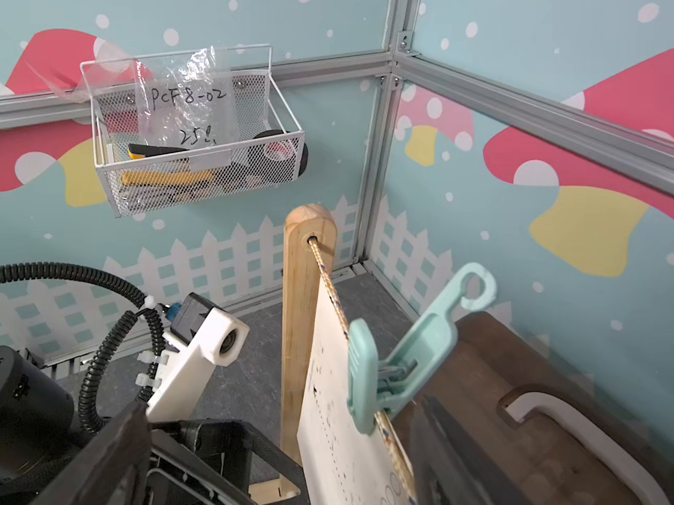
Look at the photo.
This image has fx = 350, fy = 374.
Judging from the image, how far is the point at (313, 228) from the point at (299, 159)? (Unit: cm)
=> Around 29.8 cm
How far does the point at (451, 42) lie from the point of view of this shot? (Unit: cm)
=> Around 54.8 cm
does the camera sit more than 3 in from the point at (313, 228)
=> Yep
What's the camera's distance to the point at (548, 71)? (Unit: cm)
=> Around 45.7 cm
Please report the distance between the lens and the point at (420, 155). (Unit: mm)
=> Around 662 mm
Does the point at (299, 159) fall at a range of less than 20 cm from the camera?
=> Nope
